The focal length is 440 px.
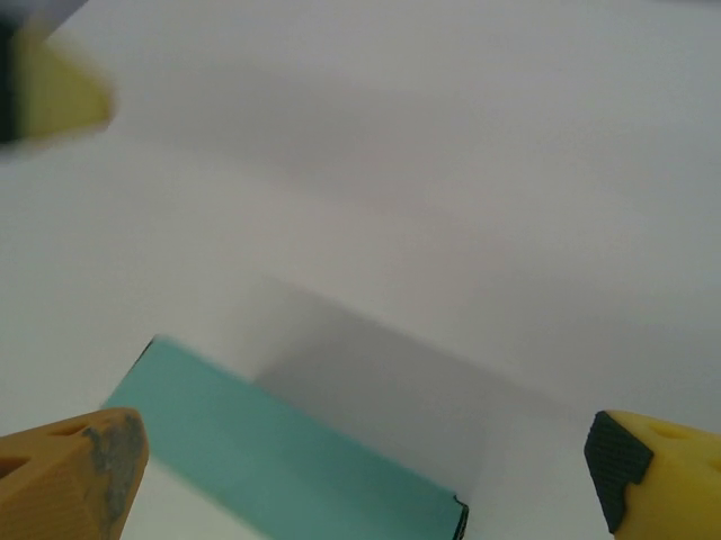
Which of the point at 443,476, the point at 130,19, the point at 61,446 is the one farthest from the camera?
the point at 130,19

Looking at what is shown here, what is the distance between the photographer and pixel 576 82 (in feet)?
1.162

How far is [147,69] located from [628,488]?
1.852 feet

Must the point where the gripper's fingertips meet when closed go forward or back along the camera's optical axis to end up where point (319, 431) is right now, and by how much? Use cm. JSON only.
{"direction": "forward", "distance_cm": 7.1}

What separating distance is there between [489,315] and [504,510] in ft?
0.360

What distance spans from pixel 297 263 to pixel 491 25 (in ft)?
0.953

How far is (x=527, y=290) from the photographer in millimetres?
282

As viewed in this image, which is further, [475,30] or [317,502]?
[475,30]

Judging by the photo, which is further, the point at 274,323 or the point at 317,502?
the point at 274,323

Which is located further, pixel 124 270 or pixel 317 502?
pixel 124 270

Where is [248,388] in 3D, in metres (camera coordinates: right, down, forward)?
(-0.046, 0.049, 0.178)

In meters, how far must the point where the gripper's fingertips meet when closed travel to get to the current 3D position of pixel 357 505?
0.071

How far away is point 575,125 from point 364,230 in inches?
7.10

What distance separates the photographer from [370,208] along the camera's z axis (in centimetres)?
33.7

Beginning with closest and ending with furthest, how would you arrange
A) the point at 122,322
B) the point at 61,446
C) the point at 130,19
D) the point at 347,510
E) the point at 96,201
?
the point at 61,446
the point at 347,510
the point at 122,322
the point at 96,201
the point at 130,19

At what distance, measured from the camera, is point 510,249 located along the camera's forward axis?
29.8 centimetres

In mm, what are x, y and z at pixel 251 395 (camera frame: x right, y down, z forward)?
(-45, 51, 177)

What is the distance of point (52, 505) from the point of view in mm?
69

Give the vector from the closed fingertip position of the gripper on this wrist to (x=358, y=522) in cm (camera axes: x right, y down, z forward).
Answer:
(-0.2, 4.9, 5.3)

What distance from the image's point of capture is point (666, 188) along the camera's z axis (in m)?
0.295

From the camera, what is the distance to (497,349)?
0.883 ft

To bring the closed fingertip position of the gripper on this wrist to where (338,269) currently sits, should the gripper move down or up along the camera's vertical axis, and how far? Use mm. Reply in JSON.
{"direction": "up", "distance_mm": 36}

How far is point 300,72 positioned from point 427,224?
0.223 metres

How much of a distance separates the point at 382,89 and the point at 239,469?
1.111 ft

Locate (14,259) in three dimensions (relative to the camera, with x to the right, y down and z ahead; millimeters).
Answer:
(-312, -9, 390)

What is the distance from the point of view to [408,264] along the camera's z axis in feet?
1.012

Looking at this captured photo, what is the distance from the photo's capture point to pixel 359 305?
0.301 m
